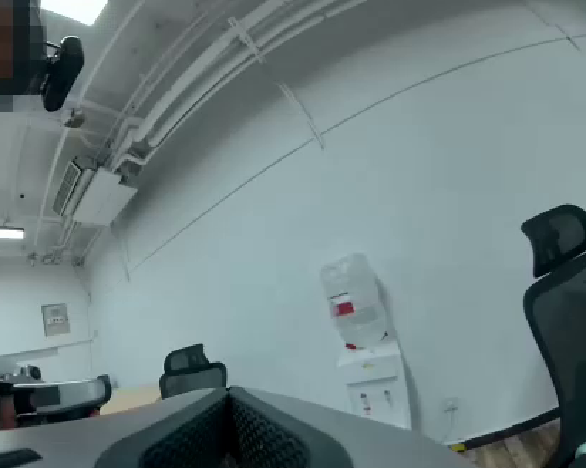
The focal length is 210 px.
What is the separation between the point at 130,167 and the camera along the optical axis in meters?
1.903

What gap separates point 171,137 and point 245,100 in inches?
36.56

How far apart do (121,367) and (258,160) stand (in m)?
3.060

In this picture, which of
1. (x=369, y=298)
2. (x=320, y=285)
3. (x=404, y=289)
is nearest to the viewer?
(x=369, y=298)

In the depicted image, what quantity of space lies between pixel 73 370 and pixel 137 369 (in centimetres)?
162.8

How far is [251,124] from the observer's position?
1.691 m

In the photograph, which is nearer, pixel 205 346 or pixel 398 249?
pixel 398 249

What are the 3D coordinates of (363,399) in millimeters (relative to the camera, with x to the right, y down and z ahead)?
(387, 754, 860)

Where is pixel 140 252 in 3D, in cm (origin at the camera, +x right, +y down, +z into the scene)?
(-170.3, 14.6, 202.2)

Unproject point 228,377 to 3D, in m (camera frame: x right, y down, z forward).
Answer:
(-0.458, 1.113, 1.373)

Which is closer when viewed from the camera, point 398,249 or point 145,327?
point 398,249

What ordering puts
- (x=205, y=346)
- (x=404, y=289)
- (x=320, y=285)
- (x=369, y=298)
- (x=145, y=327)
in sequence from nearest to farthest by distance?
1. (x=369, y=298)
2. (x=404, y=289)
3. (x=320, y=285)
4. (x=205, y=346)
5. (x=145, y=327)

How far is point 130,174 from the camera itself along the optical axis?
185.6cm

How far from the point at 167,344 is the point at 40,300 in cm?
257.2

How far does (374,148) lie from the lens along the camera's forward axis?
53.24 inches

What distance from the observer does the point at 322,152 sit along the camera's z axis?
1.462 m

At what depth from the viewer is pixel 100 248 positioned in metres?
2.431

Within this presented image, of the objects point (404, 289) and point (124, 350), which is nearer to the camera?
point (404, 289)

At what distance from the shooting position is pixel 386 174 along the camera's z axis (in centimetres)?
130.5

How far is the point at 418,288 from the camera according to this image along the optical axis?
1130 mm

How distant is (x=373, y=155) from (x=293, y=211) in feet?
1.968

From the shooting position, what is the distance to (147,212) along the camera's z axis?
2.051m

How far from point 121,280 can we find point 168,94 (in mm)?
2239
